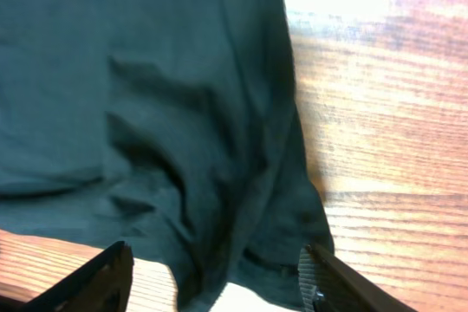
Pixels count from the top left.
is the black cloth at (122,134) on the gripper's right side
1) Yes
2) No
2)

Distance from the jaw tips to the black cloth at (122,134) along the approach axis?
1) 0.192 metres
2) 0.338 metres
3) 0.062 metres
4) 0.109 metres
4)

Vertical offset of the black cloth at (122,134) w.r.t. gripper axis, end-effector frame. Answer in m.
0.003 metres up

